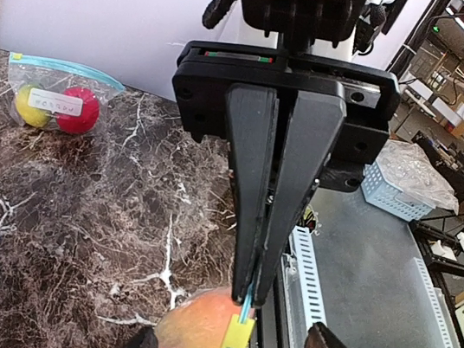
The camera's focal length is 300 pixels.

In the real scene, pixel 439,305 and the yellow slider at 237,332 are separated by 688 mm, point to point.
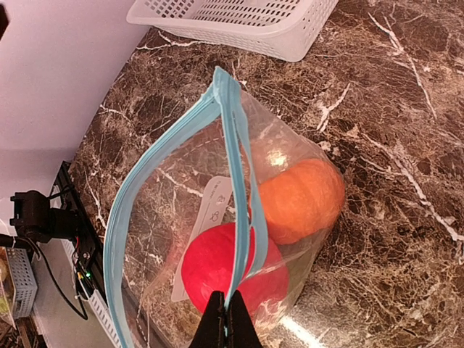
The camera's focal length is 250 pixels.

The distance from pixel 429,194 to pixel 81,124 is 698 mm.
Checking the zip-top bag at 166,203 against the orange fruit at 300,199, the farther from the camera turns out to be the zip-top bag.
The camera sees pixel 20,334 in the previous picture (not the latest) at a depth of 212 mm.
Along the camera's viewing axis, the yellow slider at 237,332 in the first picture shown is 89 mm out.
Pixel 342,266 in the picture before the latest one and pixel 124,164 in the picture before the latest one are 406 mm apart.
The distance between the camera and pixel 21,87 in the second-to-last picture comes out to 356 mm.
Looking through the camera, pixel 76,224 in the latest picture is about 442 mm away.
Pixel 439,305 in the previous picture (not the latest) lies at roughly 520 mm from the camera.
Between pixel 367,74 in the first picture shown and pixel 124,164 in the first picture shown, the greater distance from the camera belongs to pixel 124,164 in the first picture shown.
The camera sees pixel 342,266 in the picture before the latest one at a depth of 484 mm.
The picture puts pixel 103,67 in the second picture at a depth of 514 mm.
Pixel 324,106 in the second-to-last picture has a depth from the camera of 103 mm.
